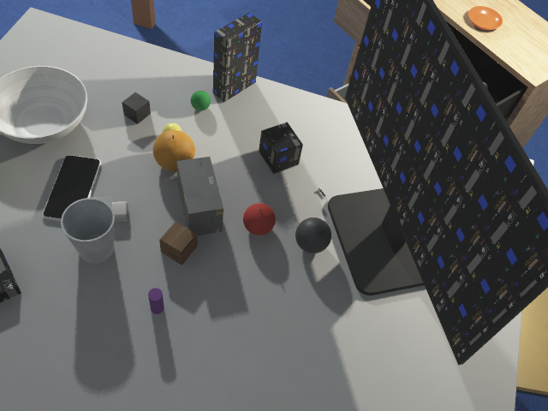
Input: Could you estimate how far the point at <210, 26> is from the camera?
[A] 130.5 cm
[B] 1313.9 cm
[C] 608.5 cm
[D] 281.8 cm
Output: D
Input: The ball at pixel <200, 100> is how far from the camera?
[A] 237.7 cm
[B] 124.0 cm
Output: B
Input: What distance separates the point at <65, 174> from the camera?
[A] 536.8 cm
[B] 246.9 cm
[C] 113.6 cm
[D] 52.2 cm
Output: C
